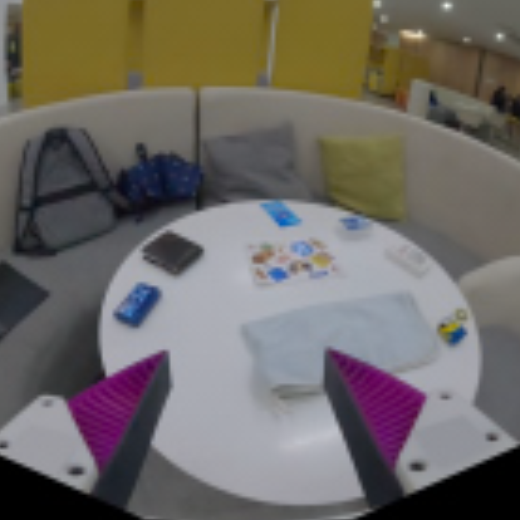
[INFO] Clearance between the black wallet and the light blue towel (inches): 7.4
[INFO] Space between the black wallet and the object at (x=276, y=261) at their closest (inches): 4.3
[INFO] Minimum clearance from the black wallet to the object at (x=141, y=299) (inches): 2.8
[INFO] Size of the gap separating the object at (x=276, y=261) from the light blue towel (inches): 3.6
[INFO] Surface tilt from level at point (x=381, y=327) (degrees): 3
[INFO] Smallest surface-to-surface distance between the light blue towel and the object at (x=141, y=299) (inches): 6.6
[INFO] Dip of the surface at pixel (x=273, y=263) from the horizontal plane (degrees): 1
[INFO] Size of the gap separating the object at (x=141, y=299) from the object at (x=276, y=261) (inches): 8.1
